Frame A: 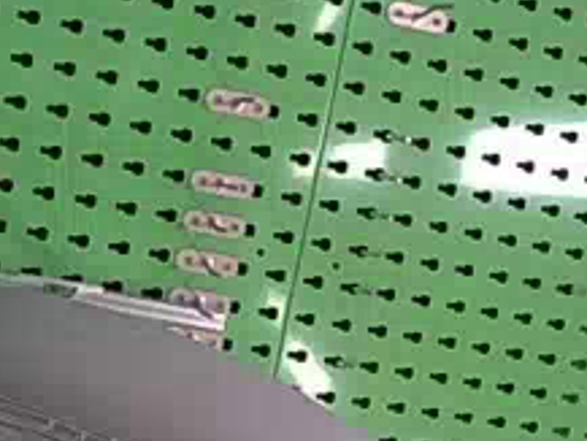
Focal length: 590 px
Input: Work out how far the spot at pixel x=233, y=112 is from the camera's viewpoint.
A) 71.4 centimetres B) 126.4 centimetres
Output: A
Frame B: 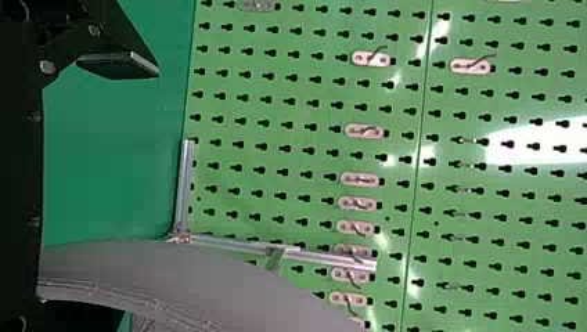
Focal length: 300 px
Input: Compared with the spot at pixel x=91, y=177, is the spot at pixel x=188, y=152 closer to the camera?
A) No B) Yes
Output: A
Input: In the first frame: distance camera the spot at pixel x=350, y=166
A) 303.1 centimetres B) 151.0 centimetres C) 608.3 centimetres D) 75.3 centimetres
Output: D
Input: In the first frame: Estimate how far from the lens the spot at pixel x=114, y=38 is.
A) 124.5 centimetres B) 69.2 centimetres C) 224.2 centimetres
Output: B
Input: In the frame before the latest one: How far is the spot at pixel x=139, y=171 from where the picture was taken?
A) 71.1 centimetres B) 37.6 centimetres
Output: A
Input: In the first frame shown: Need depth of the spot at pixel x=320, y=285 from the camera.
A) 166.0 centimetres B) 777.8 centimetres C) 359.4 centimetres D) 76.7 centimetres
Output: D
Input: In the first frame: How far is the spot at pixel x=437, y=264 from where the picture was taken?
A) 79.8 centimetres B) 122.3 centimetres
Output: A
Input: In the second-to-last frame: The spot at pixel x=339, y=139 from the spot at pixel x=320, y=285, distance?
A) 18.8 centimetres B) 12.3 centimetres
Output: A
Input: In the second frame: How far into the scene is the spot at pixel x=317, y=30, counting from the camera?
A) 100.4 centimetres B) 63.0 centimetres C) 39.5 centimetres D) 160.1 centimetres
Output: B
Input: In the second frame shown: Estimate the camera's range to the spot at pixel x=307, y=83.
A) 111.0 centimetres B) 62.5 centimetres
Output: B
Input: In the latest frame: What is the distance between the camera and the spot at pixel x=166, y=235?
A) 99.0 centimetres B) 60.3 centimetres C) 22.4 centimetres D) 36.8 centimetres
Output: B
